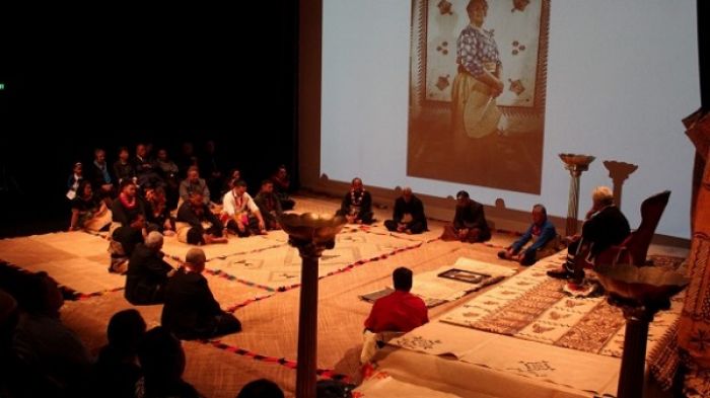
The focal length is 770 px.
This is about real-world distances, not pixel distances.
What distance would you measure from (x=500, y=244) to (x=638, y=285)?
5951mm

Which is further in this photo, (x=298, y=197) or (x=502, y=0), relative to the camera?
(x=298, y=197)

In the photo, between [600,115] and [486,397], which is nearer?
[486,397]

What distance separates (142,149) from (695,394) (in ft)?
25.6

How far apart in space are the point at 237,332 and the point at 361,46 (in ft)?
19.2

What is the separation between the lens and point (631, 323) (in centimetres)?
272

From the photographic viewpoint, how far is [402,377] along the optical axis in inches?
176

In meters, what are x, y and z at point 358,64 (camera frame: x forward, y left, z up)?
(10.62, -0.05, 1.86)

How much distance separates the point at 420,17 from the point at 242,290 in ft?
15.5

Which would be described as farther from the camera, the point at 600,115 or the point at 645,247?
the point at 600,115

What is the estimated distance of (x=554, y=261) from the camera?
686 centimetres

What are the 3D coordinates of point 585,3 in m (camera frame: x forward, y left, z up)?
(8.41, -2.52, 2.13)

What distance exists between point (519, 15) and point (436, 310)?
13.9 ft

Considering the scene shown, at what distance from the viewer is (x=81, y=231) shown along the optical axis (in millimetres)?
8703

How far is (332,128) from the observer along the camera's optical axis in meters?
11.2

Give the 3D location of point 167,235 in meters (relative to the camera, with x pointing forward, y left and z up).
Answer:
(8.53, 2.07, -0.40)

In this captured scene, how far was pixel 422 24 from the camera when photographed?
9781mm

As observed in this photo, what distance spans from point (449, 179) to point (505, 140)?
3.20 feet

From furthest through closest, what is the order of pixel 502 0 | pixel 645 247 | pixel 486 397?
pixel 502 0, pixel 645 247, pixel 486 397

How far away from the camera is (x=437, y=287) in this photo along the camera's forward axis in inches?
265

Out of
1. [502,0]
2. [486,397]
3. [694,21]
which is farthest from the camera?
[502,0]

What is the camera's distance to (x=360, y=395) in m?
4.15

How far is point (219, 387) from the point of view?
4.75 metres
